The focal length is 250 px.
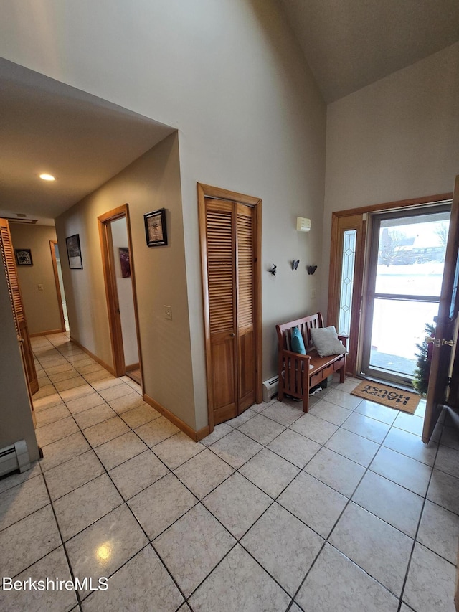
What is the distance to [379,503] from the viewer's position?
5.26ft

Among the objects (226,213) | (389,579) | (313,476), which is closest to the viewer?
(389,579)

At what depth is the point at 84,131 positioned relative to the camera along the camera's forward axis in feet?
5.88

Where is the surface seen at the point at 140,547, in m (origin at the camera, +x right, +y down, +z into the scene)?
(-0.49, 1.33, 1.38)

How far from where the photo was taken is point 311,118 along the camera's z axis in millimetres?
2967

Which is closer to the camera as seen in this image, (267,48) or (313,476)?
(313,476)

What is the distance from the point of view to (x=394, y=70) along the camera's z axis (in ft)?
8.51

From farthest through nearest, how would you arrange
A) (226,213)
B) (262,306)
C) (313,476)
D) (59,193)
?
(59,193) → (262,306) → (226,213) → (313,476)

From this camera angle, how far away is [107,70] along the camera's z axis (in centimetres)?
148

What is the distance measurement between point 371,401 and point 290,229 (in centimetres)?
212

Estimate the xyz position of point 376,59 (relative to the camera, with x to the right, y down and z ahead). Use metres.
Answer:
(1.50, -2.51, 2.55)

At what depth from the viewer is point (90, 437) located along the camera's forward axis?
2311 mm

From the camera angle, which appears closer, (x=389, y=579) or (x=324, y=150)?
(x=389, y=579)

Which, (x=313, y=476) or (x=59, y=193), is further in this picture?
(x=59, y=193)

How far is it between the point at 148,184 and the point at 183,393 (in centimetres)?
187

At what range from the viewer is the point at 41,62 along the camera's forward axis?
128cm

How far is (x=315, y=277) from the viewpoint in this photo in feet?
11.2

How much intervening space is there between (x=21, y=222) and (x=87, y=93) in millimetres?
5254

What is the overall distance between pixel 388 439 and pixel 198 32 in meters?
3.54

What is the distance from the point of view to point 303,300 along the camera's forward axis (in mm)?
3238

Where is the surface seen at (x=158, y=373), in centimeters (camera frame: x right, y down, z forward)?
(-73, 69, 256)

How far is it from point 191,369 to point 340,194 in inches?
112

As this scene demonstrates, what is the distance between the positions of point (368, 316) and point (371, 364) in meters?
0.66
